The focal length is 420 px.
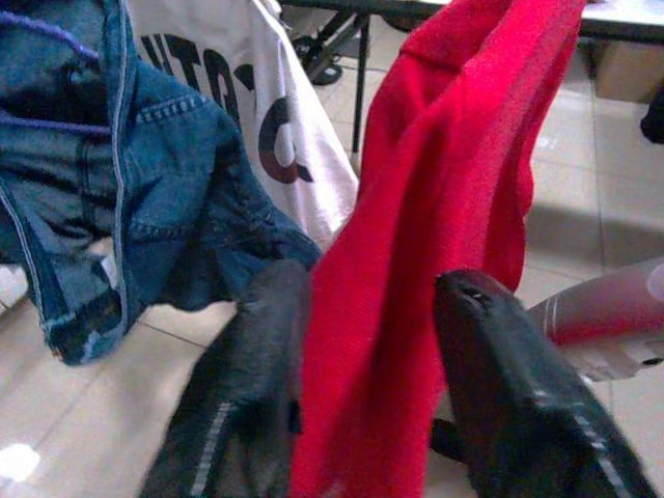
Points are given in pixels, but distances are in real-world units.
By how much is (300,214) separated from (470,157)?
1.250 feet

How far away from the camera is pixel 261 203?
0.39 metres

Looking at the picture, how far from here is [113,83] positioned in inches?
11.73

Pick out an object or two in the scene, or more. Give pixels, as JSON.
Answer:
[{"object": "red cloth", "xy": [415, 260]}]

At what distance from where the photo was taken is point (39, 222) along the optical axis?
35.7 centimetres

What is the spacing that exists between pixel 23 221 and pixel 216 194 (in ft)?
0.52

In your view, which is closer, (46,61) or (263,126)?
(46,61)

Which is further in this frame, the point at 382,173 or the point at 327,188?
the point at 327,188

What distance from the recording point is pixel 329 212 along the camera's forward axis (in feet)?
1.62

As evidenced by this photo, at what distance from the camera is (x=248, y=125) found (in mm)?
496

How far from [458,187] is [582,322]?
0.41 metres

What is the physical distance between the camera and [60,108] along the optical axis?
1.069ft

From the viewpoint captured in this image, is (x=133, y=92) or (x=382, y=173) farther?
(x=133, y=92)

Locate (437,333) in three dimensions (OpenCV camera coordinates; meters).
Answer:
(0.022, 0.019, 0.093)

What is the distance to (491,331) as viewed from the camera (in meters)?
0.07

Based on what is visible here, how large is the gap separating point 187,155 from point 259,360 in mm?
313

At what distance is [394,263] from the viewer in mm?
130

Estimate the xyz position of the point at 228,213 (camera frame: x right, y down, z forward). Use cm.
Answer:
(-9.9, -3.3, 38.7)
